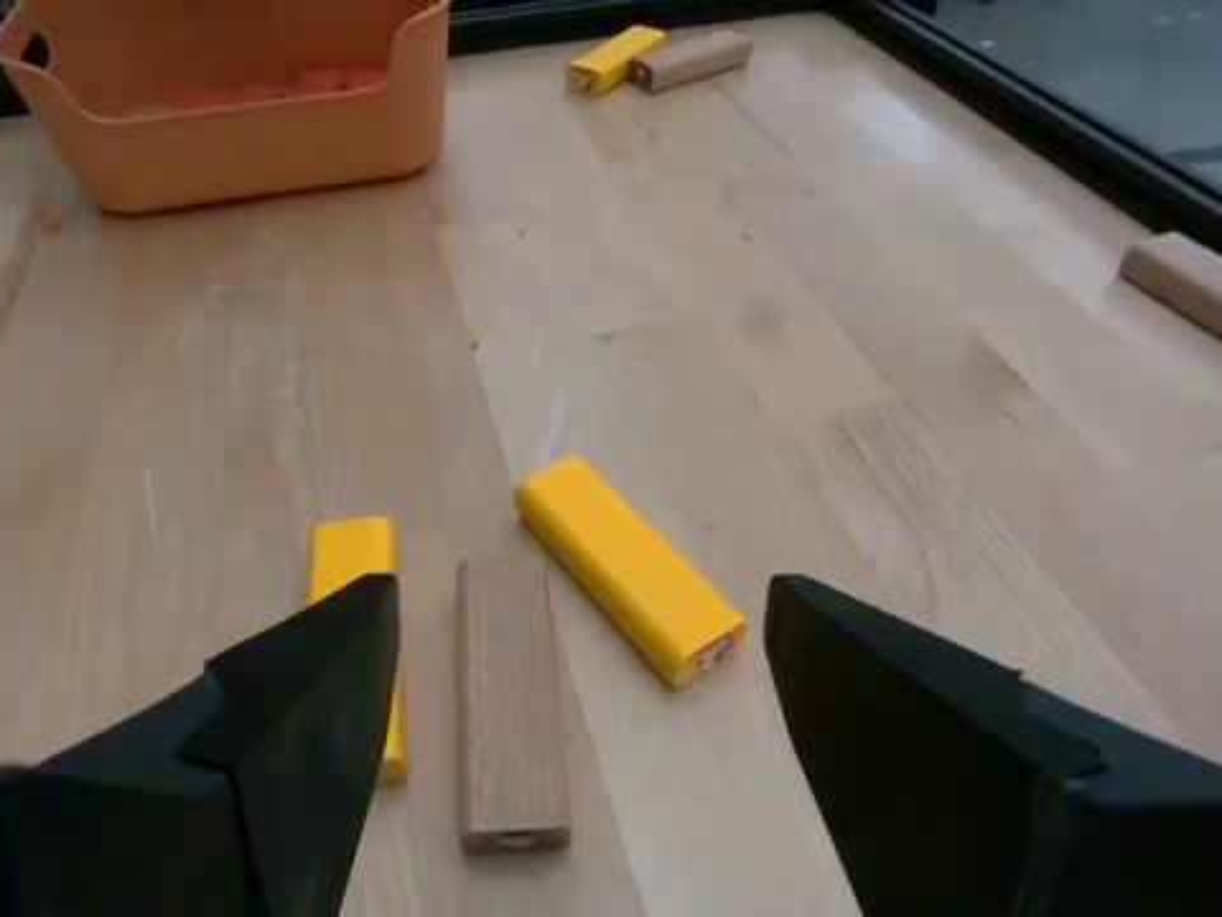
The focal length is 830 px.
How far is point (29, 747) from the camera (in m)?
0.21
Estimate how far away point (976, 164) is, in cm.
39.6
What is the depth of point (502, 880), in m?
0.18
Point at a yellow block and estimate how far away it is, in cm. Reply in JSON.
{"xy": [658, 599], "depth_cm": 21.6}
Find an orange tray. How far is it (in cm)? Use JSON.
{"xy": [268, 64], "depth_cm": 47.3}
